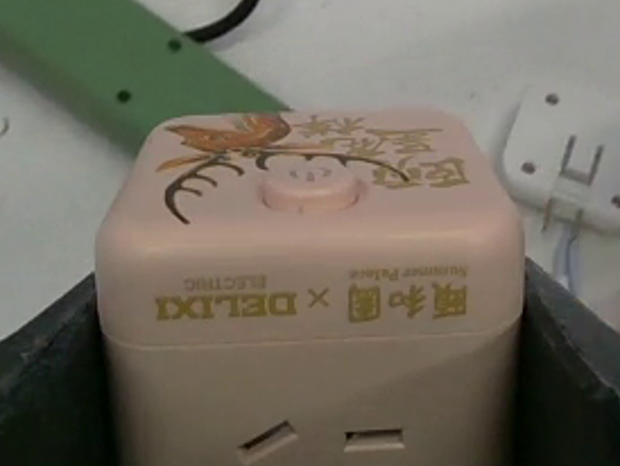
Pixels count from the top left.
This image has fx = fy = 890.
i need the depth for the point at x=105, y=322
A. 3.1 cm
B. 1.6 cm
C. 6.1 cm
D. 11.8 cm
D.
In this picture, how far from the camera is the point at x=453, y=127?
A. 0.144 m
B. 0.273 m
A.
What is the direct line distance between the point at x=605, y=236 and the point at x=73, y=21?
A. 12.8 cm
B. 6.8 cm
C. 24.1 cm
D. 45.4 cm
C.
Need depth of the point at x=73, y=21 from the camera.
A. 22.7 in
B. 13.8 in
B.
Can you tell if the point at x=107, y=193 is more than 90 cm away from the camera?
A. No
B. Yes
A.
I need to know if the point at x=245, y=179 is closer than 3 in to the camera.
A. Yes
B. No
B.
